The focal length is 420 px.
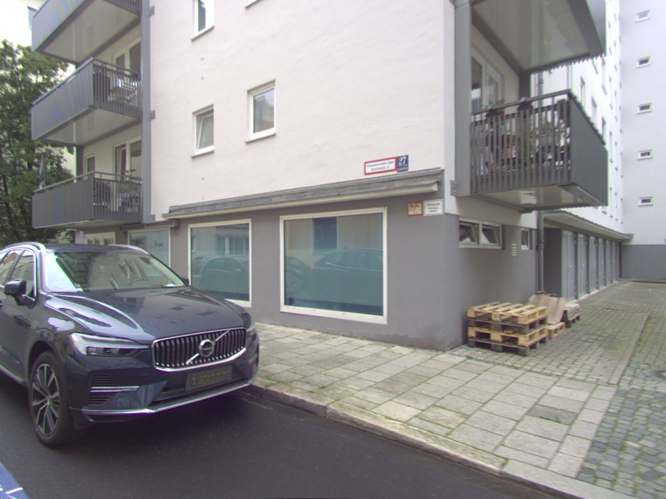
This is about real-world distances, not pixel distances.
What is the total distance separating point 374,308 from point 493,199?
9.13ft

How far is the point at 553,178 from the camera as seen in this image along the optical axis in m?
5.47

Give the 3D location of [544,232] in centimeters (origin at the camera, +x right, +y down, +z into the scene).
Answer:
(483, -38, 980)

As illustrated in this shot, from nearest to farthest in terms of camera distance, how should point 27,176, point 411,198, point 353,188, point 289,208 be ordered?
1. point 411,198
2. point 353,188
3. point 289,208
4. point 27,176

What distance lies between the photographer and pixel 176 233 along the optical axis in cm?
1015

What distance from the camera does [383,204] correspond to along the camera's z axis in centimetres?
655

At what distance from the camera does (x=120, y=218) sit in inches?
410

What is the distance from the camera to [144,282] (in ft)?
17.9

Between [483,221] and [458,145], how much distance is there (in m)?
1.75

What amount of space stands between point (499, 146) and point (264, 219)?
4.35 metres

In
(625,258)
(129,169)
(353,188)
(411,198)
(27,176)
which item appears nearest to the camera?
(411,198)

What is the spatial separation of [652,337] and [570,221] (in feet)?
16.0

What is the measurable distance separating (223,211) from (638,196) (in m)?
27.1

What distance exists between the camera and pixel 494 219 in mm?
7487

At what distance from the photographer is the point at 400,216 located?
6337mm

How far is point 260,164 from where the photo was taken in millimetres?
8256

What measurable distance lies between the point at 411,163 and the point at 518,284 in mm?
4041

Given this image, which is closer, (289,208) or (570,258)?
(289,208)

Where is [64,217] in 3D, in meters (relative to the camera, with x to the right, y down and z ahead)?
(-7.35, -0.86, 10.97)

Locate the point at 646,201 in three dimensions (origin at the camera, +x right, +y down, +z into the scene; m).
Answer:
(18.75, -2.81, 26.01)

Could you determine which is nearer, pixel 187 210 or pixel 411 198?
pixel 411 198

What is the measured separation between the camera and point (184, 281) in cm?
506

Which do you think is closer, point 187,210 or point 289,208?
point 289,208
